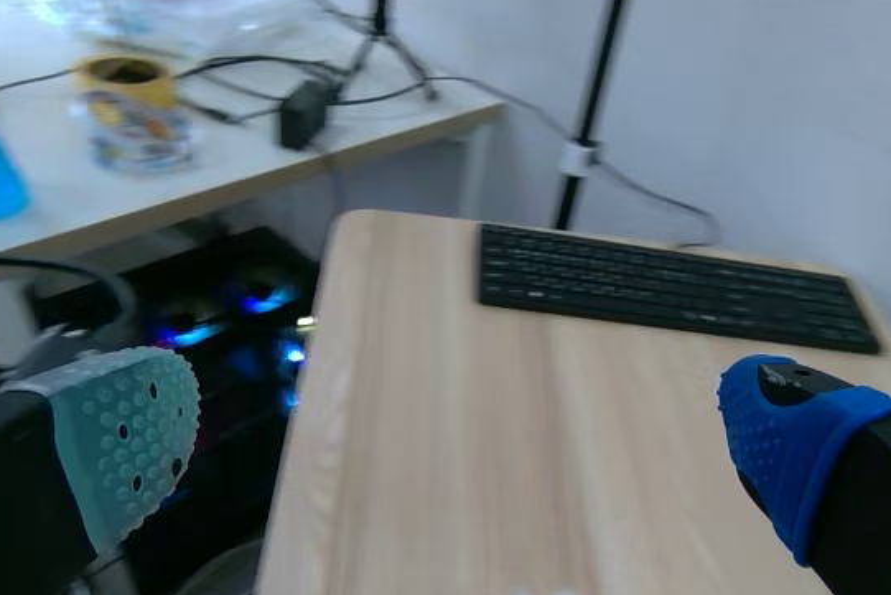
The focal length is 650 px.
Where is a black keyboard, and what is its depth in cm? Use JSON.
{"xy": [539, 272], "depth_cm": 62.0}
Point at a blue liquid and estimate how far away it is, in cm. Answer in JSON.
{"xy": [5, 198], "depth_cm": 56.8}
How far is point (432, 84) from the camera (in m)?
0.936
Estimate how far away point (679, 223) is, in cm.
86.6
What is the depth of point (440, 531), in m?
0.410
